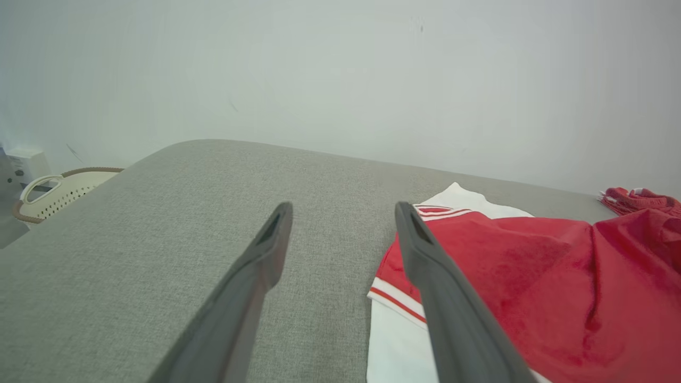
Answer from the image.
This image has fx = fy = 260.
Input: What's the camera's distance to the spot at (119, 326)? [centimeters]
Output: 16.2 cm.
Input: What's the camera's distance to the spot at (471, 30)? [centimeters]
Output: 50.3 cm.
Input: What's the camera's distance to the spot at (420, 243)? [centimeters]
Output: 8.0 cm.
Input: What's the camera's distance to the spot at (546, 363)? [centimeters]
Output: 16.4 cm.
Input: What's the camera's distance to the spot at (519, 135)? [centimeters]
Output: 59.4 cm.
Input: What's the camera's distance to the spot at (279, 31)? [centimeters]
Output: 51.2 cm.
